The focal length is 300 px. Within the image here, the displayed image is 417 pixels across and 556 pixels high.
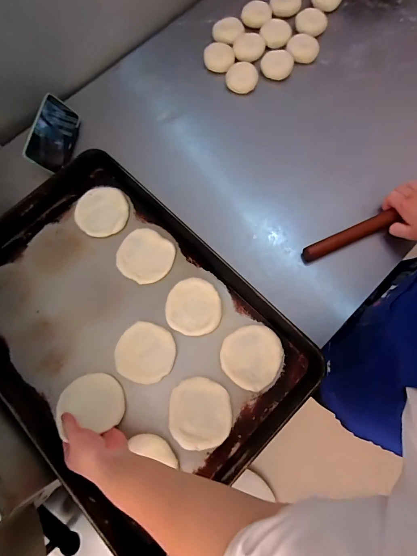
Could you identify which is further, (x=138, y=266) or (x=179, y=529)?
(x=138, y=266)

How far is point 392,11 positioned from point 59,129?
2.780 ft

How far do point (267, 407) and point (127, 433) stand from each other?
229mm

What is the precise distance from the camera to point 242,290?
20.84 inches

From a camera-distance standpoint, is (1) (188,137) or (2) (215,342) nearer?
(2) (215,342)

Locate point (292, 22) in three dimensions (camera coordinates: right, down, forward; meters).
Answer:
(0.206, -0.627, 0.747)

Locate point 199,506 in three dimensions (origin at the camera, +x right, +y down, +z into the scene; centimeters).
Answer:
(-1.0, 25.3, 33.7)

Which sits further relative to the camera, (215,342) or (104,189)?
(104,189)

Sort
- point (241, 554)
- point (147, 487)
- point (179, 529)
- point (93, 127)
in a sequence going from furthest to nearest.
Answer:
point (93, 127)
point (147, 487)
point (179, 529)
point (241, 554)

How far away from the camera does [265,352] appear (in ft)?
1.665

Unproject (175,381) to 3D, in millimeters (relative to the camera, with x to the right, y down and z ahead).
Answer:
(-55, 171, 506)

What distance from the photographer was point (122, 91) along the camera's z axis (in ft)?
2.306

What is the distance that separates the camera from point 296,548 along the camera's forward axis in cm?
23.0

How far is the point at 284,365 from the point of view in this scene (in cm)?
51.8

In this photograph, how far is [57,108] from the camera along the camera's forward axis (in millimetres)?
660

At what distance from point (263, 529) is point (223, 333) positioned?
11.58 inches

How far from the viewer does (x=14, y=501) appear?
1.204 ft

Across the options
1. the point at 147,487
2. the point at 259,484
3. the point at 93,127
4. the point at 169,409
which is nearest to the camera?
the point at 147,487

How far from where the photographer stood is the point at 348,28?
0.742 m

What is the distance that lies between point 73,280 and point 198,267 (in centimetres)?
23.7

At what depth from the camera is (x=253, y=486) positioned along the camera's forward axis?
1.069 m

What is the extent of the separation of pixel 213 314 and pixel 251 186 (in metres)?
0.454

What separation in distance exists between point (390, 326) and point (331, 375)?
33.3 cm
